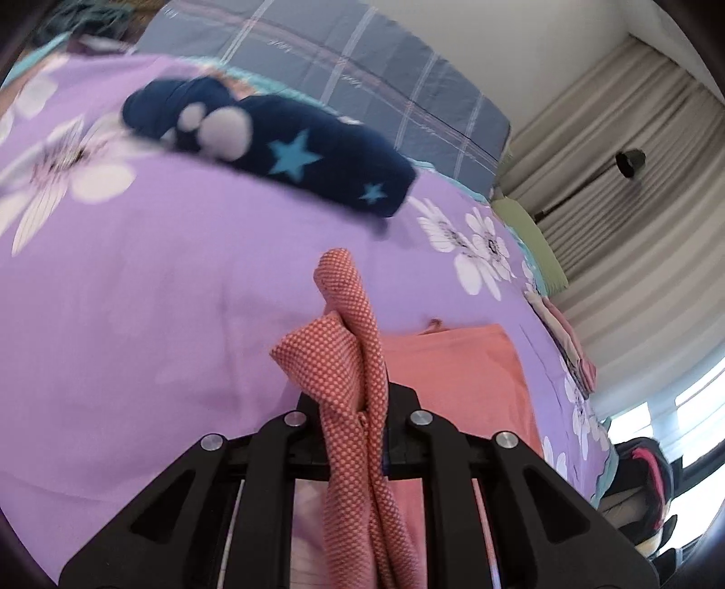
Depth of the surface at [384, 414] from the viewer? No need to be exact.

approximately 8 cm

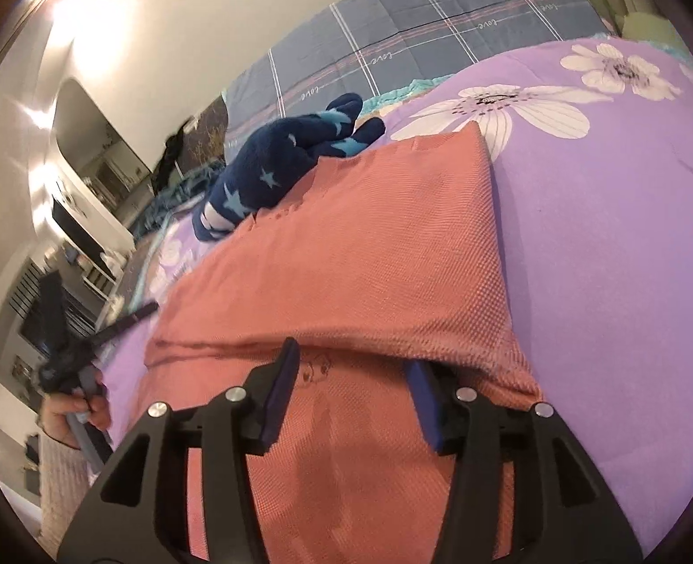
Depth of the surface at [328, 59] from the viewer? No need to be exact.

approximately 65 cm

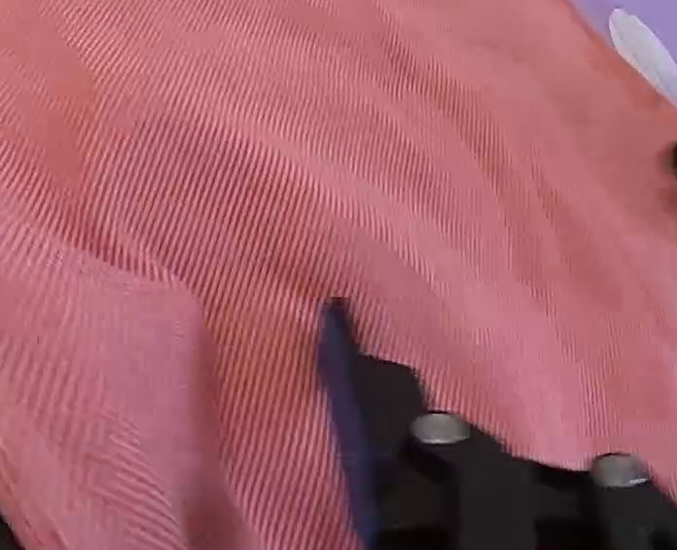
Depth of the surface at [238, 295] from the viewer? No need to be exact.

approximately 12 cm

